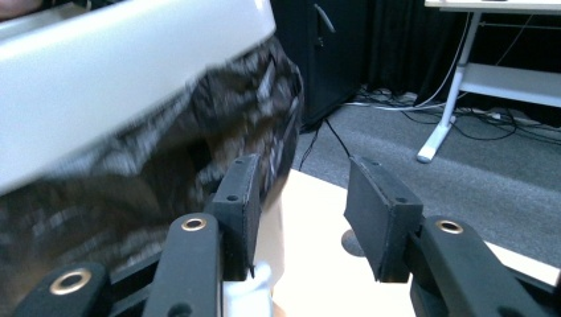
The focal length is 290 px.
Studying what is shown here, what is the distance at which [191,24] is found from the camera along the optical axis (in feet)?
0.39

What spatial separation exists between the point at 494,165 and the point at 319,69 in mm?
996

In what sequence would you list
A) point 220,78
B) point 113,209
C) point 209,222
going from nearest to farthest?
point 209,222 < point 113,209 < point 220,78

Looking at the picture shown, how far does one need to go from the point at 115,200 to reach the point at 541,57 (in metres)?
1.95

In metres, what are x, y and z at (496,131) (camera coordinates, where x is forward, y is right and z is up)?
(1.596, 1.214, 0.150)

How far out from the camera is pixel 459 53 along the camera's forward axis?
155.5 centimetres

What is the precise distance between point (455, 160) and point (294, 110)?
1.54m

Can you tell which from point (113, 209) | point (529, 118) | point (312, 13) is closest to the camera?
point (113, 209)

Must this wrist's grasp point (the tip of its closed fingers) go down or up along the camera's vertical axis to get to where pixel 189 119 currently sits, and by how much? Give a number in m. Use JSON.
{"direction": "up", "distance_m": 0.023}

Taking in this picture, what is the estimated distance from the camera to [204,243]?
60 mm

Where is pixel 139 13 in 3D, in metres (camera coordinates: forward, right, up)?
(0.107, -0.052, 0.054)

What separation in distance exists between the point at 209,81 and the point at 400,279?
0.11 metres

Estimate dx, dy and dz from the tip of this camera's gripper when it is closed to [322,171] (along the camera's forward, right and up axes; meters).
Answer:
(1.370, 0.208, -0.059)

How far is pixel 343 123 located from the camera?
182.6 centimetres

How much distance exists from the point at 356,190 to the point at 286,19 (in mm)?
1431

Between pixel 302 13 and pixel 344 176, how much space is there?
2.624ft

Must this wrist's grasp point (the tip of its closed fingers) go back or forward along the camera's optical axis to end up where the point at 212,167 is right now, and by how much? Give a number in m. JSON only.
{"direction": "forward", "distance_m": 0.025}

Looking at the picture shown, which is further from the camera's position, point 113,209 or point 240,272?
point 113,209

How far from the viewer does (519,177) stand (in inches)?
51.51

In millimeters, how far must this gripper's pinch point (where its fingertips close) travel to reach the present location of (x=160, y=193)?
61

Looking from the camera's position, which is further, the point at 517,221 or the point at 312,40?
the point at 312,40

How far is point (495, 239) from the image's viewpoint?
42.13 inches

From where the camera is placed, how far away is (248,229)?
7.4 cm

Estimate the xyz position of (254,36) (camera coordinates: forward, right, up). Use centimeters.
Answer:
(14.3, -1.3, 6.1)

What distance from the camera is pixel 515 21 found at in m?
1.40

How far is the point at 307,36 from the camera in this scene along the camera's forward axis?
1.40 metres

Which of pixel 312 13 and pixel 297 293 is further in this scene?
pixel 312 13
